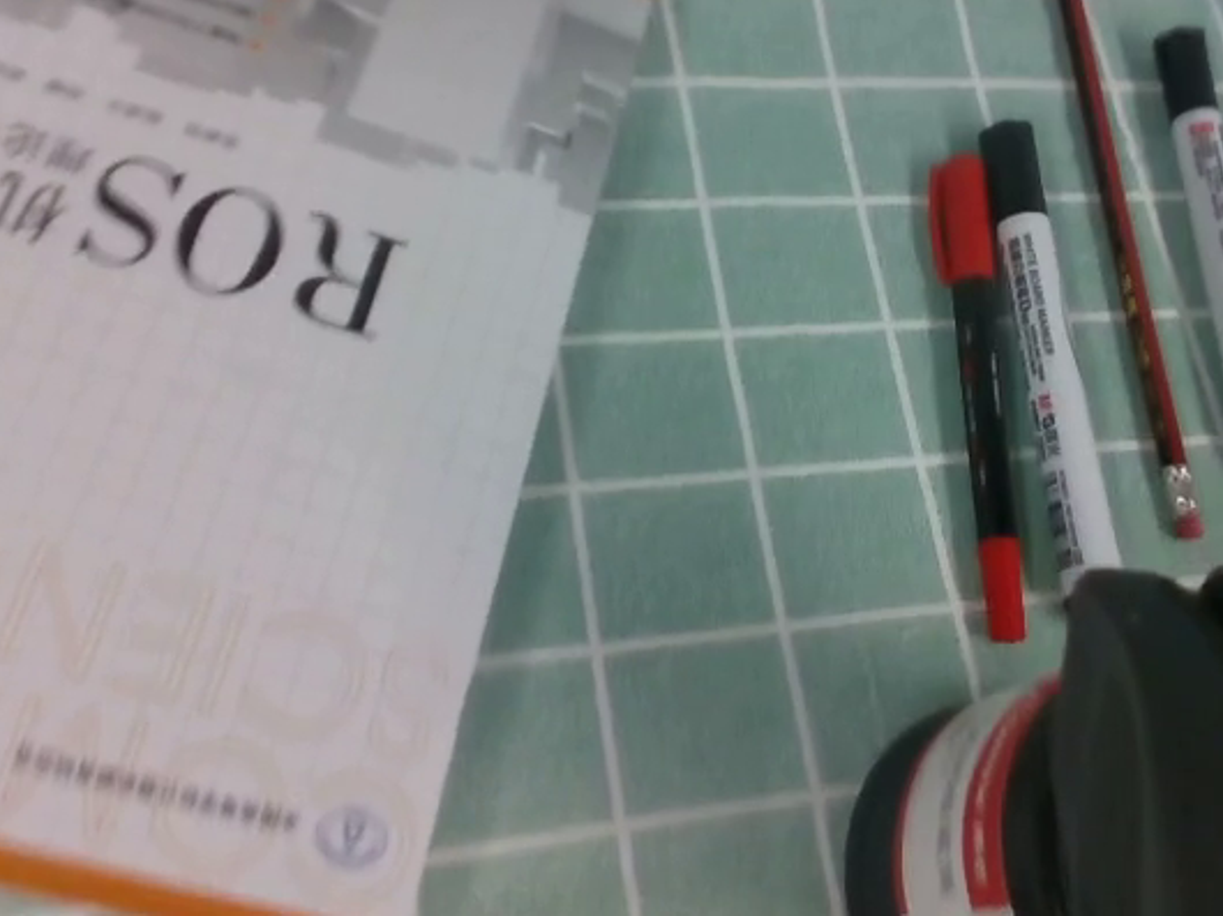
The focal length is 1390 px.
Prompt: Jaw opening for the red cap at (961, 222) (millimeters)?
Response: Best guess: 17 millimeters.

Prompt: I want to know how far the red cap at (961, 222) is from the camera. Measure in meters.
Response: 0.404 meters or so.

